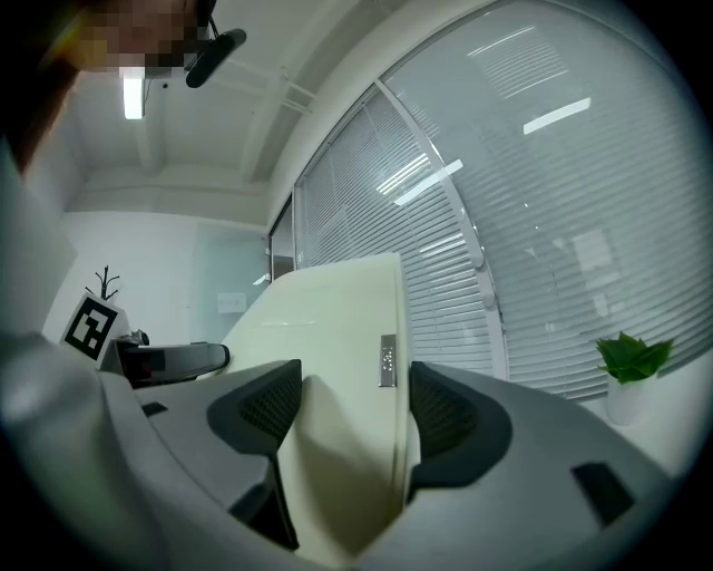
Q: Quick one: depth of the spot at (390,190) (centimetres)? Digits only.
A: 58.8
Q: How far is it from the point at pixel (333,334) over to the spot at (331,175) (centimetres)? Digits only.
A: 106.1
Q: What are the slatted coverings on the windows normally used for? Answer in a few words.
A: Blocking light and giving privacy
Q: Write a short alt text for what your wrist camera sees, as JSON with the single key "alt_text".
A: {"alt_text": "Fisheye view of two gripper fingers on either side of a cream-coloured panel, in a white room with large windows and blinds"}
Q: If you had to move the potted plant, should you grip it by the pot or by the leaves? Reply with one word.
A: Pot
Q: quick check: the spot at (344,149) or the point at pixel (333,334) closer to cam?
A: point at pixel (333,334)
